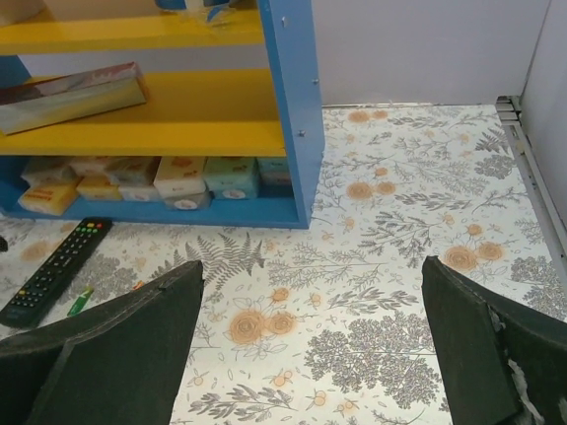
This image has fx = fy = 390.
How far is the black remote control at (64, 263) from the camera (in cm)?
50.3
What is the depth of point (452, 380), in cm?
11.7
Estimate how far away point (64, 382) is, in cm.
6.8
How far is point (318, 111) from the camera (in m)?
0.567
